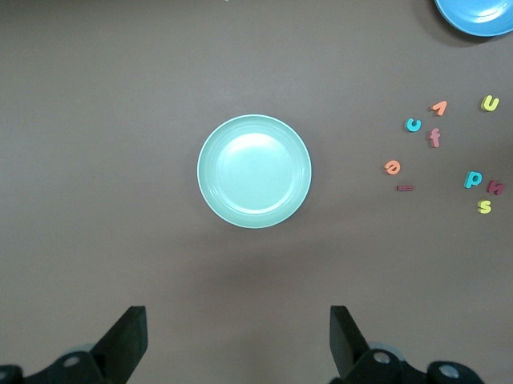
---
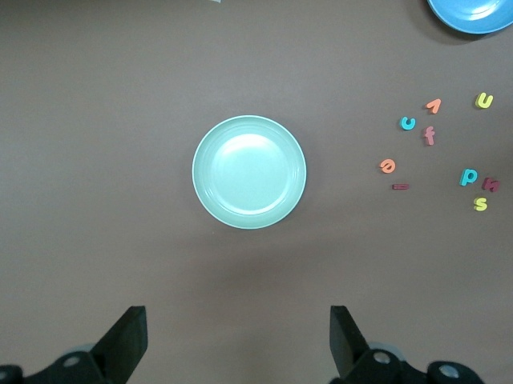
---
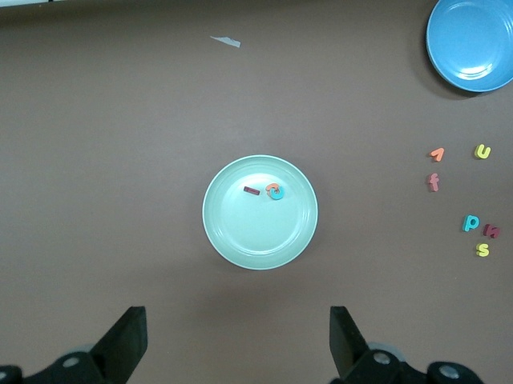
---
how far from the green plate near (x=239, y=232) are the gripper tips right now 38.6 centimetres
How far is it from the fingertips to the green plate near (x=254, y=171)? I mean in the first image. 40.7 centimetres
